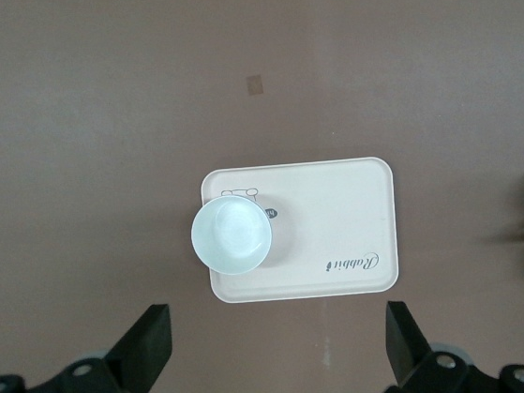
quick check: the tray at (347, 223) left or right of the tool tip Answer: right
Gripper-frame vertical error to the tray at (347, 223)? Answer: down by 58 mm
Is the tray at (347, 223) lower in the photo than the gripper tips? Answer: no
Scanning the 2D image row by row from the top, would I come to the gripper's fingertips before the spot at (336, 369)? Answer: yes
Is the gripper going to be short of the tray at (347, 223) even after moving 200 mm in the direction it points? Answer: yes
